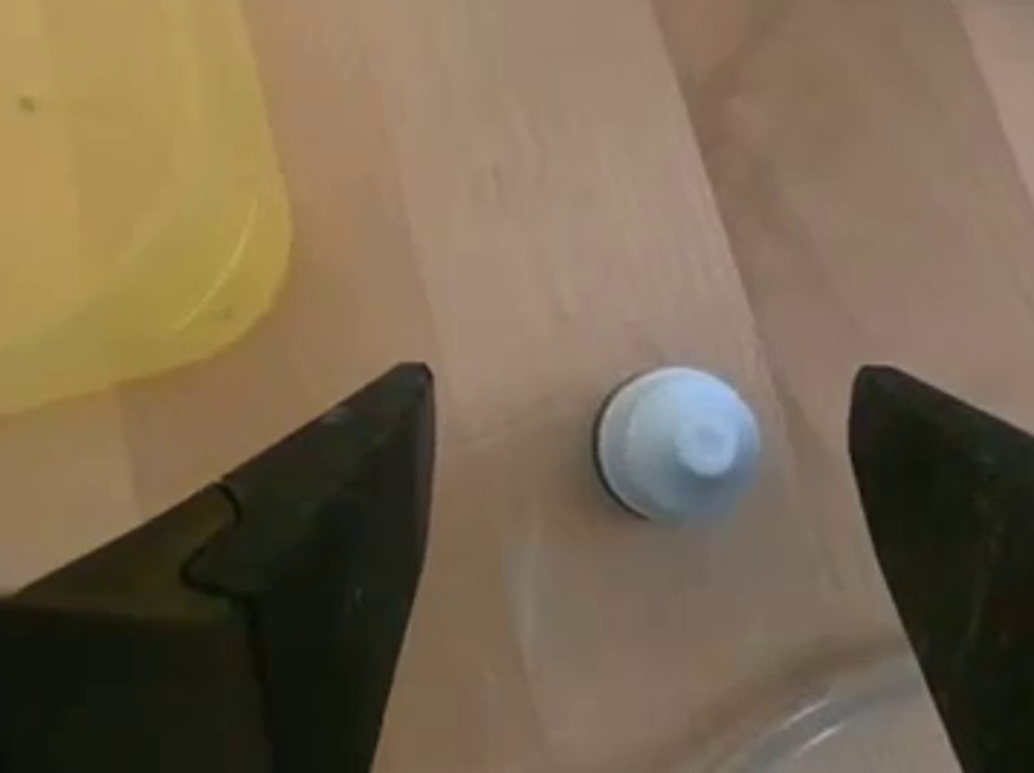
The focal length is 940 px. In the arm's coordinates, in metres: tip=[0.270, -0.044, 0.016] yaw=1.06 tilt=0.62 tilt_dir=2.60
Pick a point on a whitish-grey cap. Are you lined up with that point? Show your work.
Whitish-grey cap: at (682, 447)
Going straight down, the gripper lands at: (628, 449)
Gap right in the picture ≈ 0.007 m
Gap up in the picture ≈ 0.000 m
Picture right, in the arm's axes = (cos(yaw), sin(yaw)) = (cos(1.06), sin(1.06)) = (0.489, 0.872)
Picture up, in the arm's axes = (-sin(yaw), cos(yaw)) = (-0.872, 0.489)
Move = gap right × picture right + gap up × picture up = 0.007 × (0.489, 0.872) + 0.000 × (-0.872, 0.489) = (0.003, 0.006) m
New position = tip + move = (0.270, -0.044) + (0.003, 0.006) = (0.273, -0.038) m
Length of the move = √(0.003² + 0.006²) = 0.007 m
Lined up (within 0.02 m)? 0.007 < 0.02, so yes
